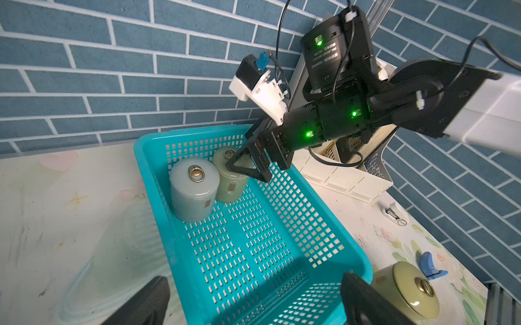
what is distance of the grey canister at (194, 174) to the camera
29.2 cm from the camera.

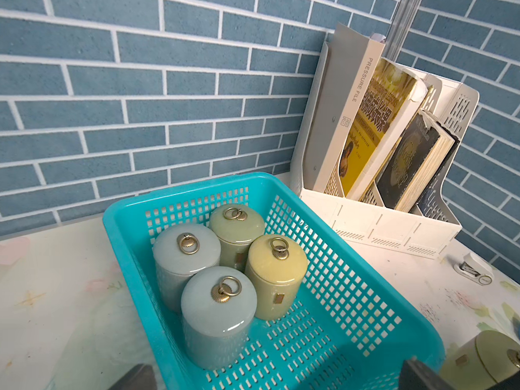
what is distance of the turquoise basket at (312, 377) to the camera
32.9 cm from the camera.

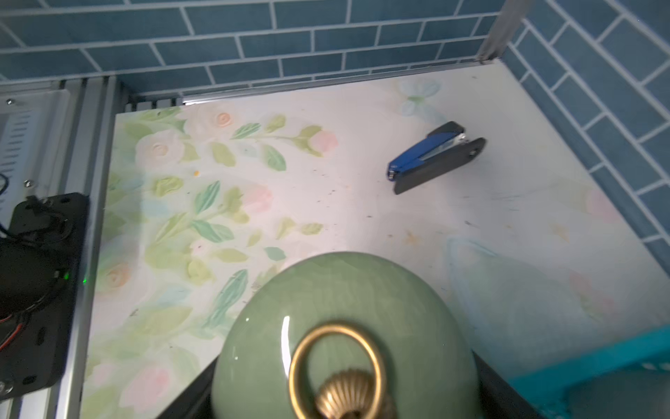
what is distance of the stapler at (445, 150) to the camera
33.8 cm from the camera.

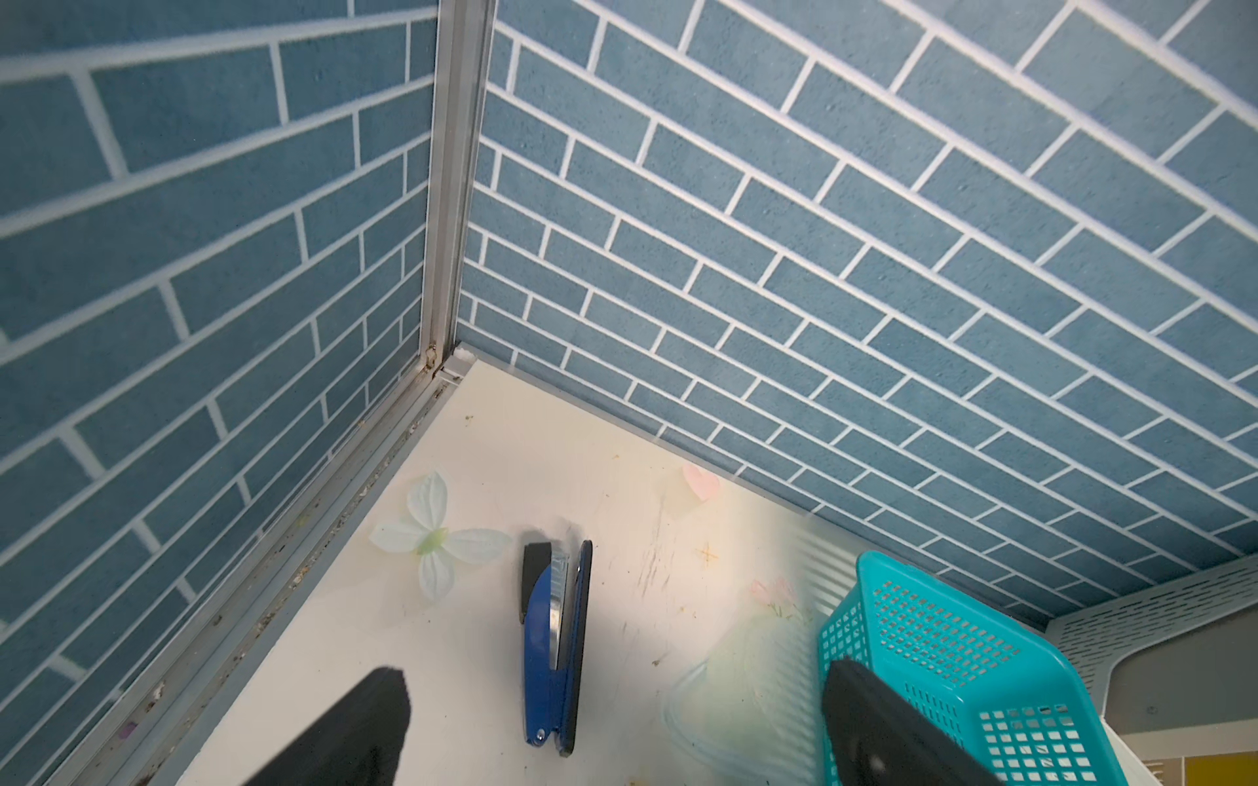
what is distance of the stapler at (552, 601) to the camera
37.7 cm from the camera.

